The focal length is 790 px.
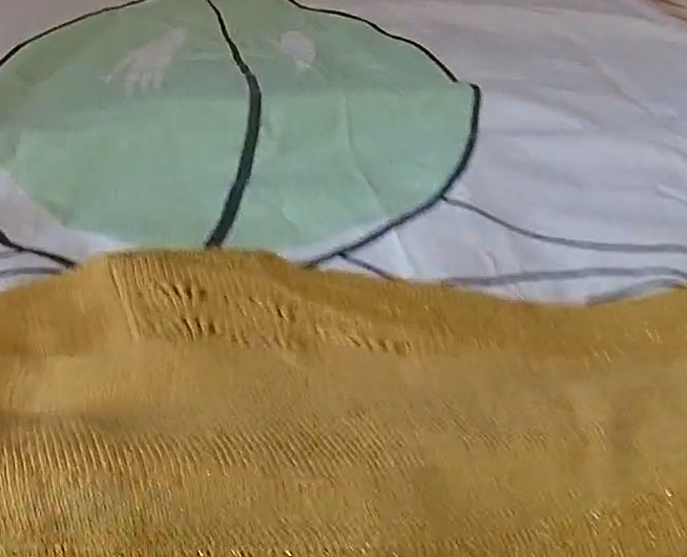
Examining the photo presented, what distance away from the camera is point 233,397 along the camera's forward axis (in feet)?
0.611

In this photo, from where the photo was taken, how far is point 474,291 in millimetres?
255

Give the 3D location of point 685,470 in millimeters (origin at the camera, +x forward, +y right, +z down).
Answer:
(177, 86, 43)

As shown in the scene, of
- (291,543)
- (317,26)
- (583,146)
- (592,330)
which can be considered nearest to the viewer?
(291,543)

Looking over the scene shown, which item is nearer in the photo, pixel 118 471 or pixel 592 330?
pixel 118 471

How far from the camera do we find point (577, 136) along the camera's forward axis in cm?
35.7

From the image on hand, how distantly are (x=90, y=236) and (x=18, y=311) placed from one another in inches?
1.95

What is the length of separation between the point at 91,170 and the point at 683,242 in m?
0.234

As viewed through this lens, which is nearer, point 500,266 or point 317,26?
point 500,266

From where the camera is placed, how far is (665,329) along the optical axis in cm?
24.9

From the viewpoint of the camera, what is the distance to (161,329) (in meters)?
0.211

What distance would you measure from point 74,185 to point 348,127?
0.117 m

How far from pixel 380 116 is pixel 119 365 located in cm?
18.6

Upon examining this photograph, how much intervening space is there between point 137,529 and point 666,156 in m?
0.318

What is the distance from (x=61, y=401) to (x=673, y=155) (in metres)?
0.313

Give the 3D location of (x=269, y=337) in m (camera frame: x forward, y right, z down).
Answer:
(0.216, -0.020, 0.016)

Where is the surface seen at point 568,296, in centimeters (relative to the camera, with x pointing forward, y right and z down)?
(26.1, 7.7, 0.4)

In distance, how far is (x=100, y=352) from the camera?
202 mm

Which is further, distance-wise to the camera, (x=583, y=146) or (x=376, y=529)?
(x=583, y=146)

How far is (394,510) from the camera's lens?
0.155 m

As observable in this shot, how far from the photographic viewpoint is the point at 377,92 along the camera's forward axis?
1.168ft

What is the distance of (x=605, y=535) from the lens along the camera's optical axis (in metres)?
0.162

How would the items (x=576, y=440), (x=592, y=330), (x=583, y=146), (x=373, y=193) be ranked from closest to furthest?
(x=576, y=440) → (x=592, y=330) → (x=373, y=193) → (x=583, y=146)
